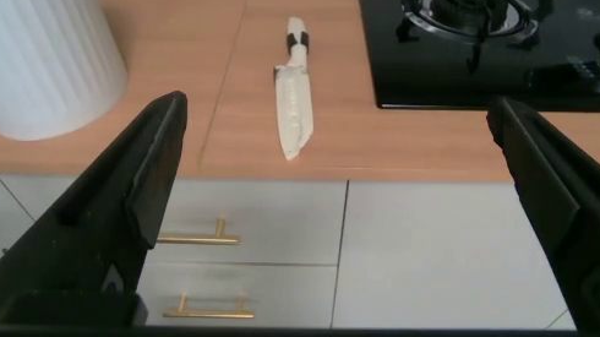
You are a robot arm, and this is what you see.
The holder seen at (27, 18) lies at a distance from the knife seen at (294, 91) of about 28 centimetres.
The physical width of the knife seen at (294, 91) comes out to 4 centimetres.
